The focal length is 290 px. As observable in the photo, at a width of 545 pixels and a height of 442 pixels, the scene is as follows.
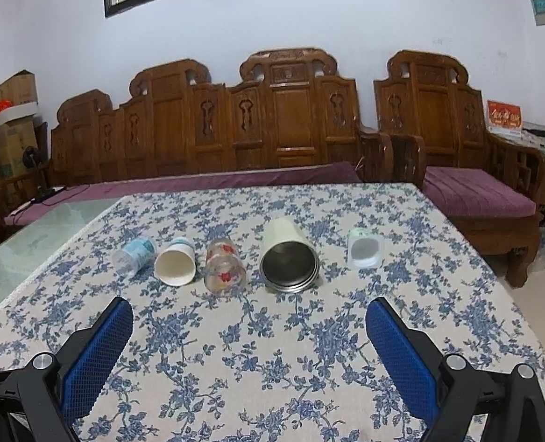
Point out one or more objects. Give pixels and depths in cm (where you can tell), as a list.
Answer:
- white cup [176, 265]: 46.8 cm
- glass jar [224, 267]

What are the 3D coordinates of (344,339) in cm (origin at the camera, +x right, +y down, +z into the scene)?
(9.7, 15.5, 34.8)

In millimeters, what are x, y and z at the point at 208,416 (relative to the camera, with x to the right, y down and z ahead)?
(-65, 211, 253)

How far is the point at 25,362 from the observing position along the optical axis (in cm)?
28.1

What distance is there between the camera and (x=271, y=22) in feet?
4.297

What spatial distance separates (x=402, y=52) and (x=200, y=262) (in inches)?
59.28

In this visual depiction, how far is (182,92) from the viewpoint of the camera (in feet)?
4.850

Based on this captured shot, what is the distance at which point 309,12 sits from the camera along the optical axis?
49.84 inches

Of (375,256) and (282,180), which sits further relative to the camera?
(282,180)

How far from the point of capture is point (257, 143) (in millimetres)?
1492

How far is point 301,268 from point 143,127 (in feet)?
5.005

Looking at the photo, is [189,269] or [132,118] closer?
[189,269]

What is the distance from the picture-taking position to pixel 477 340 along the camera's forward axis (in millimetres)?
299

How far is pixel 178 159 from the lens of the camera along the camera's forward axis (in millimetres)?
1564

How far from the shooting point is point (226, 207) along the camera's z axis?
77.8cm

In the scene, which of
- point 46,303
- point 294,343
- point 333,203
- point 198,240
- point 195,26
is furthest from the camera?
point 195,26

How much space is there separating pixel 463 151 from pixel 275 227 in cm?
142.2

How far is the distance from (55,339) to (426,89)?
180.0cm
